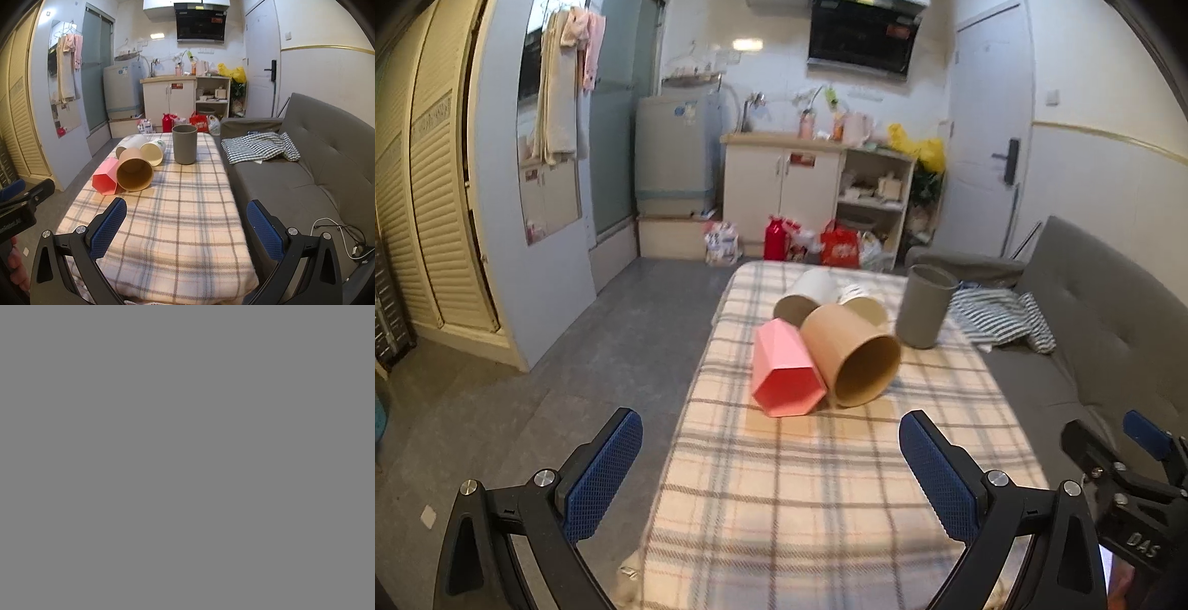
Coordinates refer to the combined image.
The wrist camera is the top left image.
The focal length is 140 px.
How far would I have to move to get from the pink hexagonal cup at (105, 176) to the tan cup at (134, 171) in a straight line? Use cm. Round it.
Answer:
9 cm
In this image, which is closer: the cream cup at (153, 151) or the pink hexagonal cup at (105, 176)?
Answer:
It's the pink hexagonal cup.
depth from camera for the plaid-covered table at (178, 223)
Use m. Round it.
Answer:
0.25 m from the camera.
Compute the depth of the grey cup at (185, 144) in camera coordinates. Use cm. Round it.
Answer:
Close to 39 cm.
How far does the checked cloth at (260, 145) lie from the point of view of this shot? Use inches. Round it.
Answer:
I'd say 34 in.
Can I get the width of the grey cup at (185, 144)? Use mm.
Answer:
Around 66 mm, I'd say.
